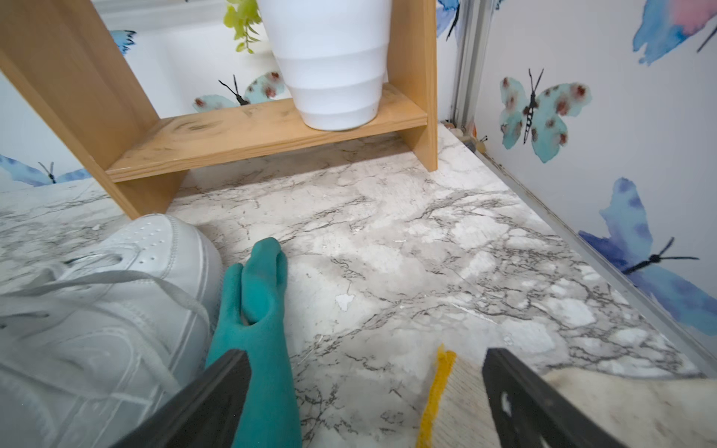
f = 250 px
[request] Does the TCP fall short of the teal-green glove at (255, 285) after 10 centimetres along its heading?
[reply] Nope.
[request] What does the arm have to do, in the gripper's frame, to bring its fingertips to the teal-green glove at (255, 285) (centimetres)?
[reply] Left: 8 centimetres, down: 3 centimetres and forward: 8 centimetres.
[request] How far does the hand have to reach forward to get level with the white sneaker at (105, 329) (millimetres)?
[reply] 24 millimetres.
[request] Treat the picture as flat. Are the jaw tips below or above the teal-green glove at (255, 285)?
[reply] Below.
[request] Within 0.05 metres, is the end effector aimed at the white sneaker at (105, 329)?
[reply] Nope.
